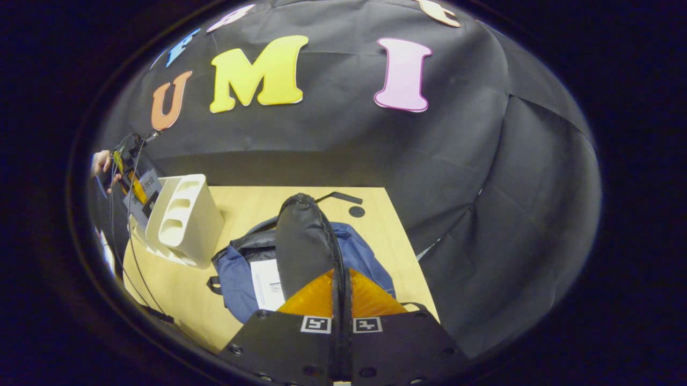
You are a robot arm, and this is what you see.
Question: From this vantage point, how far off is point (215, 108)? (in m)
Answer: About 0.417 m

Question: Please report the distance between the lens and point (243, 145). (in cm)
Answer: About 53.5 cm

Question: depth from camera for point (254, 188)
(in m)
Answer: About 0.688 m

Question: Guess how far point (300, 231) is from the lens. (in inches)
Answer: About 7.4 in

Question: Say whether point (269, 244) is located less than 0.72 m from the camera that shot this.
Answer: Yes

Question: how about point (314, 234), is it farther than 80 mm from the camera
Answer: Yes

